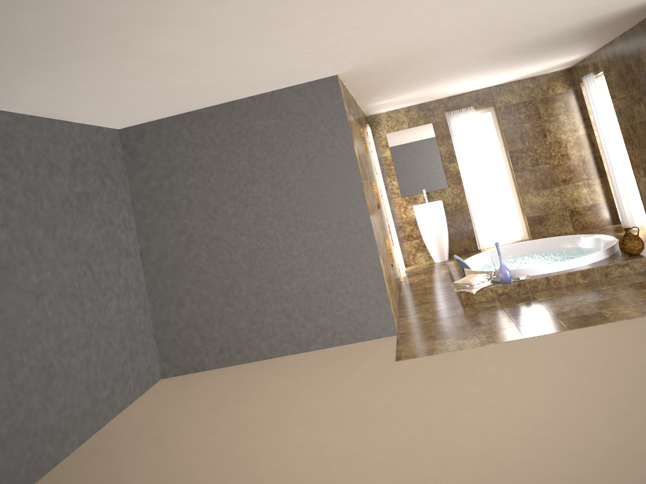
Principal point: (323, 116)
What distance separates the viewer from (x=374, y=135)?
9.04m

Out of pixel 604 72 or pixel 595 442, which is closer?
pixel 595 442

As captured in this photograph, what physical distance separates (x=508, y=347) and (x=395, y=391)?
3.16 ft

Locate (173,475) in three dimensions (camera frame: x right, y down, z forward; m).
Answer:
(-0.87, 2.09, 3.17)

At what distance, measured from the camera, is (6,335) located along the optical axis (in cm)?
355

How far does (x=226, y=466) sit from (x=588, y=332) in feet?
8.77

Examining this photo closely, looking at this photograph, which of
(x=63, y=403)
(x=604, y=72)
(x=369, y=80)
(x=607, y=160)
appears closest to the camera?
(x=63, y=403)

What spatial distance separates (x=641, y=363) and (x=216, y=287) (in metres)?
3.57

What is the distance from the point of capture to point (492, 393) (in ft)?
10.9

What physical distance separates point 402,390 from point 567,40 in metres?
4.39

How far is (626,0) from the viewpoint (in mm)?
4949

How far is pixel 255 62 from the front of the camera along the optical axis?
423 centimetres

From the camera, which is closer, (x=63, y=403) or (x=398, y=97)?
(x=63, y=403)

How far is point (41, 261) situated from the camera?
4.04 m

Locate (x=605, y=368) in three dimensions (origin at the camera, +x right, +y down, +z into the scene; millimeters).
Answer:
(1721, 1532, 3317)

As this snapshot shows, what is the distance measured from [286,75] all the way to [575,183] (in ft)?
18.8

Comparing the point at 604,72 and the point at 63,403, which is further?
the point at 604,72

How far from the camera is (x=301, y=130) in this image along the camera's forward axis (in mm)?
5330

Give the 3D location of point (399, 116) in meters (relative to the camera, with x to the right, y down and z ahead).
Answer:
(1.27, 0.00, 9.01)

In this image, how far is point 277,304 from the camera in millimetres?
5188

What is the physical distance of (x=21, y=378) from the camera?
3.58m

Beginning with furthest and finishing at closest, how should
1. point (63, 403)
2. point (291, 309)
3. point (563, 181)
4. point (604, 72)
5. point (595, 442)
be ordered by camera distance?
point (563, 181) > point (604, 72) > point (291, 309) > point (63, 403) > point (595, 442)

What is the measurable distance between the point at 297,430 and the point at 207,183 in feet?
8.48
